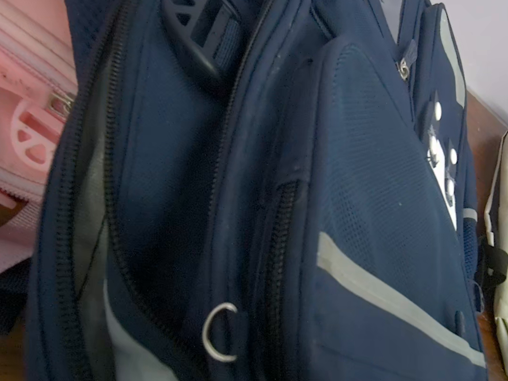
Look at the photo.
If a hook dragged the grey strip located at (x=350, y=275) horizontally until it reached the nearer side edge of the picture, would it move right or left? right
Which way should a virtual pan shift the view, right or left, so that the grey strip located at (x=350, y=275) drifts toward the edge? left
